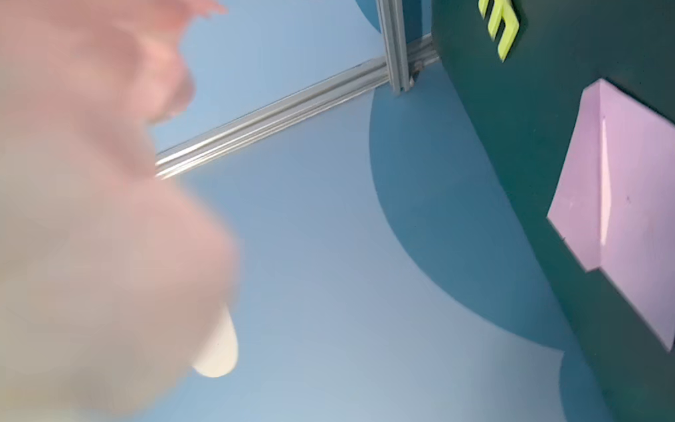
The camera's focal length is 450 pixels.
1. What is the distance between the spot at pixel 585,22 and the spot at pixel 526,63, measured point to point?
[A] 253mm [B] 122mm
B
2. does the spot at pixel 521,82 sit closer to the lens than the spot at pixel 432,310 does
[A] Yes [B] No
A
3. Let me know the depth of the spot at pixel 585,22.
[A] 860mm [B] 513mm [C] 183mm [D] 306mm
D
4. What's the camera depth reading for the spot at pixel 526,63?
[A] 428mm [B] 207mm
A
5. So how far away from us is the spot at pixel 664,379 in this picture?
[A] 565mm [B] 256mm [C] 380mm
C
6. Does the gap between the lens and the spot at pixel 540,174 exceed 600mm?
[A] No [B] Yes
A
7. How far does the spot at pixel 490,20 lie from the point of view of this shot?
[A] 819mm [B] 1430mm [C] 469mm [D] 269mm
C
8. Based on this photo, what's the distance between the spot at pixel 664,379 and the spot at pixel 490,20?
[A] 393mm [B] 227mm
A
